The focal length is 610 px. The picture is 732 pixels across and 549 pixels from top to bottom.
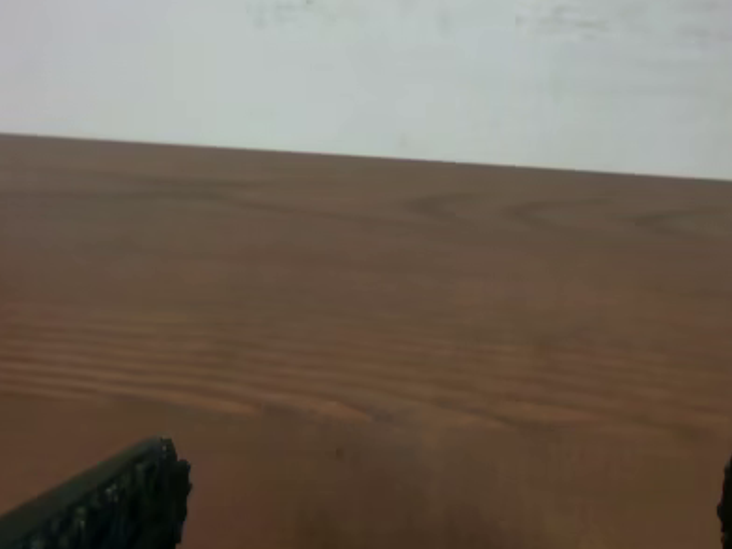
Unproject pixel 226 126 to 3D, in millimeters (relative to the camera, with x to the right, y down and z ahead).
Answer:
(-135, -148, 627)

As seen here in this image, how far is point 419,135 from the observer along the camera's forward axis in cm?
60.0

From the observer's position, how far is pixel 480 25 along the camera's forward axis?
0.534 metres

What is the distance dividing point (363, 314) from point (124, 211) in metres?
0.243

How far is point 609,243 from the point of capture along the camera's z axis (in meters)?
0.469

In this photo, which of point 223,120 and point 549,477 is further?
point 223,120

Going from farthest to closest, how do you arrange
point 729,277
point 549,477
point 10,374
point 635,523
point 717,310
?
1. point 729,277
2. point 717,310
3. point 10,374
4. point 549,477
5. point 635,523

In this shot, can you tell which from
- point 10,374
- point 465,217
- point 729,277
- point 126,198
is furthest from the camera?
point 126,198

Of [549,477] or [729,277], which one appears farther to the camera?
[729,277]

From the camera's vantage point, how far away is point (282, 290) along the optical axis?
1.403 ft

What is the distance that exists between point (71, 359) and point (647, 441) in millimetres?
323

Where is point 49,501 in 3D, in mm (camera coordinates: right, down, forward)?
(-36, 26, 77)

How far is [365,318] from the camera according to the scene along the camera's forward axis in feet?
1.307

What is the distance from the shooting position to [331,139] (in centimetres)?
61.7

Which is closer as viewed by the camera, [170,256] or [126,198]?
[170,256]

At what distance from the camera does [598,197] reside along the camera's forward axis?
21.32 inches

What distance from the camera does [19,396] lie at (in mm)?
351

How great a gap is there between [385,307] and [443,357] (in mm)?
62

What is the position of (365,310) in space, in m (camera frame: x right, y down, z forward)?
(0.001, 0.024, 0.404)

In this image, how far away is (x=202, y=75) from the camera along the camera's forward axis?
1.981 feet

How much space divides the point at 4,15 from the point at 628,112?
0.589 meters

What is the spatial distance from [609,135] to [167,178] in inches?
16.56

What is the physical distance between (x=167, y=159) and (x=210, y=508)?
414 mm
